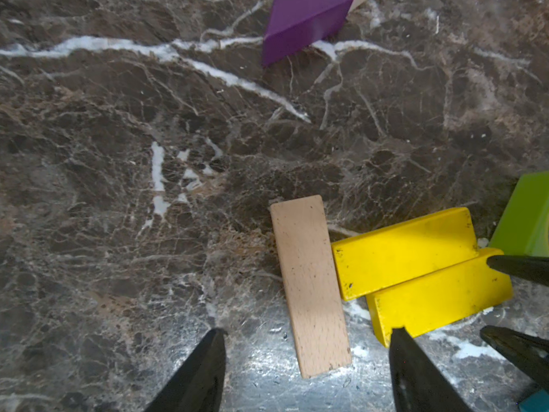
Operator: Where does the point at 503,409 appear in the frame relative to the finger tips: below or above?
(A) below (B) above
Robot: (A) below
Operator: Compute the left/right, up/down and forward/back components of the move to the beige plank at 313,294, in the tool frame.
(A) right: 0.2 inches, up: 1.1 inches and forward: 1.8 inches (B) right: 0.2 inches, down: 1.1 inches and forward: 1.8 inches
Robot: (B) right: 0.2 inches, down: 1.1 inches and forward: 1.8 inches
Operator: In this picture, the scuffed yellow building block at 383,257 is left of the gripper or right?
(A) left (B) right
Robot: (B) right
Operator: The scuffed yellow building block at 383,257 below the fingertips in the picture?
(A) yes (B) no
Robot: (B) no
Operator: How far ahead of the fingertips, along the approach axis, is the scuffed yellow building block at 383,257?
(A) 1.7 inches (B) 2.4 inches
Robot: (B) 2.4 inches
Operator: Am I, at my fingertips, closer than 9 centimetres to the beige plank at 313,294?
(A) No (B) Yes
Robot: (B) Yes
